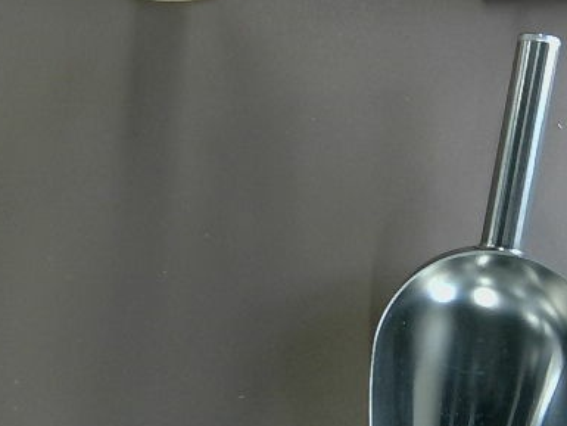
Based on this photo, what's the distance between the spot at (106, 137) and the spot at (139, 239)?
(A) 53 mm (B) 27 mm
(A) 53 mm

Estimate the extra distance from the camera to the spot at (67, 413) compared with the spot at (505, 317).
(A) 25 mm (B) 50 mm
(B) 50 mm

Checking: how far is the spot at (139, 239) from my camera right now?
(A) 232 mm (B) 158 mm (C) 503 mm (D) 342 mm
(D) 342 mm

Is the spot at (438, 96) at less than 200 mm from the camera?
(A) Yes (B) No
(B) No

